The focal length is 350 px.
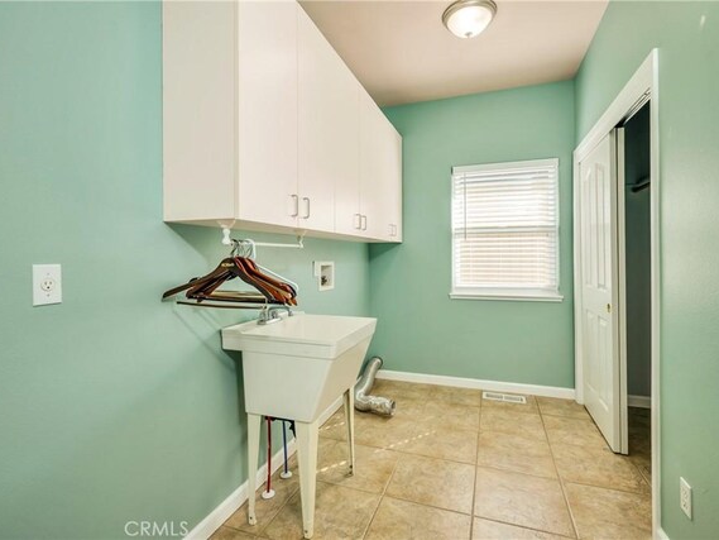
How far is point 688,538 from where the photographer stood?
1318 millimetres

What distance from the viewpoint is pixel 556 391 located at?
10.1ft

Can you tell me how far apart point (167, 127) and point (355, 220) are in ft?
4.06

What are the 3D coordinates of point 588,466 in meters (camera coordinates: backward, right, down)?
(-2.08, 1.33, 1.14)

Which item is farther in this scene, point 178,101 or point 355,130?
point 355,130

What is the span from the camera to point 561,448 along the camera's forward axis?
7.47ft

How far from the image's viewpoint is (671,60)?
1407mm

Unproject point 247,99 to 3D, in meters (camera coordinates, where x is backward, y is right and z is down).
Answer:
(-1.26, -0.40, -0.61)

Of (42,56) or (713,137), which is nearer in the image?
(42,56)

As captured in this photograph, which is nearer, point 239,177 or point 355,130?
point 239,177

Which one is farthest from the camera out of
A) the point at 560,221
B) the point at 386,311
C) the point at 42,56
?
the point at 386,311

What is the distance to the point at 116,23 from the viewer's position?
119cm

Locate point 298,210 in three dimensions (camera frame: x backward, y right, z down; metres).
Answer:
(-1.60, -0.27, -0.27)

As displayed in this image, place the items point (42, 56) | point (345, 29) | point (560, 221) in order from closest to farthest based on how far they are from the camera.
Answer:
point (42, 56) → point (345, 29) → point (560, 221)

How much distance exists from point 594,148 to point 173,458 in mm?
3027

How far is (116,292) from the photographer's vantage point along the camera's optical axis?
3.90 feet

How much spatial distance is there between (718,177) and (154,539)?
232 cm

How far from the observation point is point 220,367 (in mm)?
1654

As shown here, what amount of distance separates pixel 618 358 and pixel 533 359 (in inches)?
37.1

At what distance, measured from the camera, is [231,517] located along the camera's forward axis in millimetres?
1679

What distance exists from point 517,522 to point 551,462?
635 millimetres

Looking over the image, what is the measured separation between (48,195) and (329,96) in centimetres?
139

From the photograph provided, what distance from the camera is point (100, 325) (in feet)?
3.74
